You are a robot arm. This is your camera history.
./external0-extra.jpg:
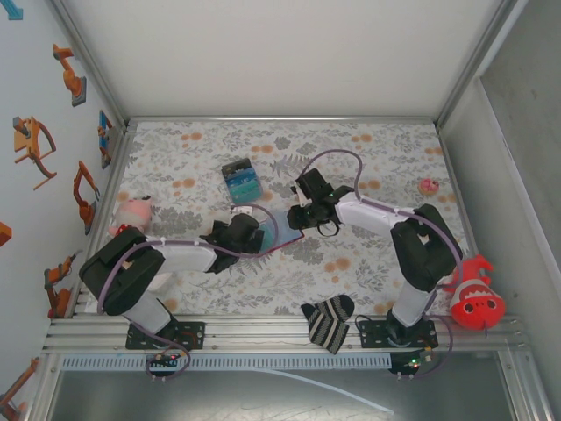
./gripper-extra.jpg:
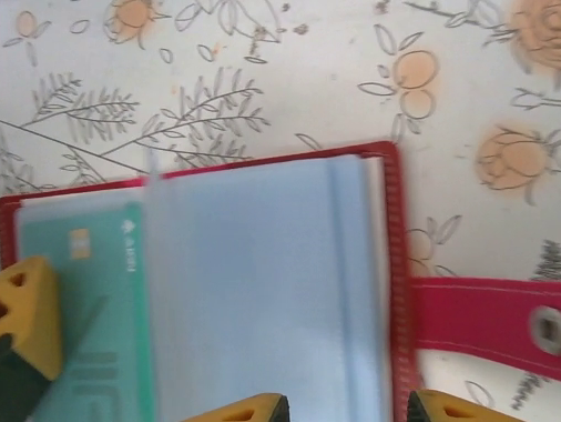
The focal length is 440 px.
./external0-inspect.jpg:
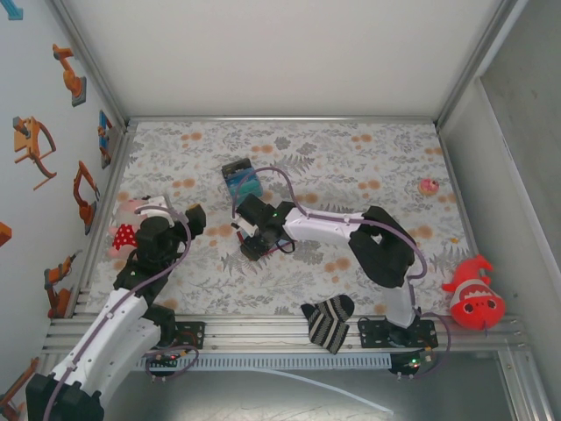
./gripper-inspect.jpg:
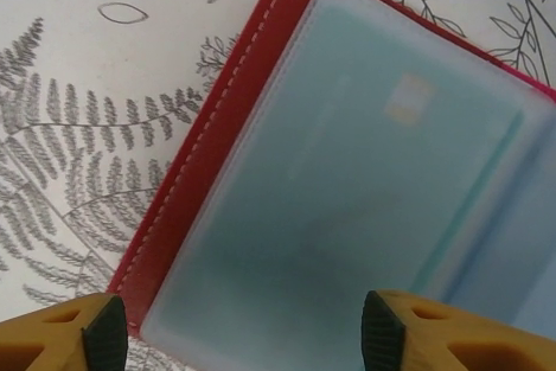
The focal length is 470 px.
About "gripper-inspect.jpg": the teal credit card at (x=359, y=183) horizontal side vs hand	right
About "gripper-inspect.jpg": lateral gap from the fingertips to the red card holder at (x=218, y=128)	left: 0.006 metres
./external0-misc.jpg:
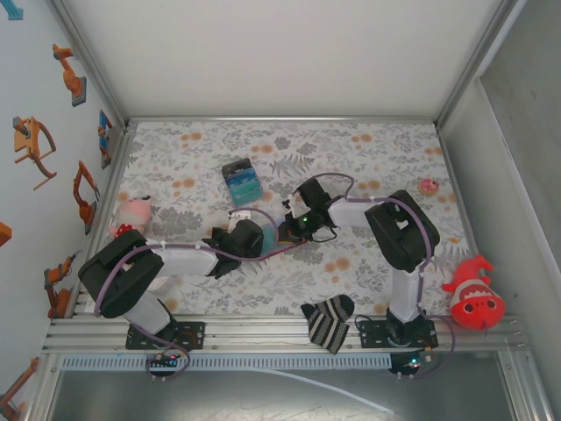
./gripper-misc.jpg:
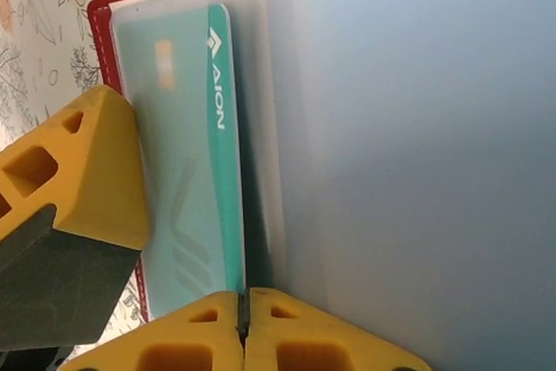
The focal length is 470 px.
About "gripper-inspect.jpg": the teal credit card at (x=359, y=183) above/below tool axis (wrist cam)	up: 0.015 metres
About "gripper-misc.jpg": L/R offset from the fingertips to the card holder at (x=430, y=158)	right: 0.025 metres
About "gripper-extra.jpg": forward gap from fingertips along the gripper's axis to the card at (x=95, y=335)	0.059 metres
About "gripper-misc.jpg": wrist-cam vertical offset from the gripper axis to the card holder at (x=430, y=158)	up: 0.043 metres
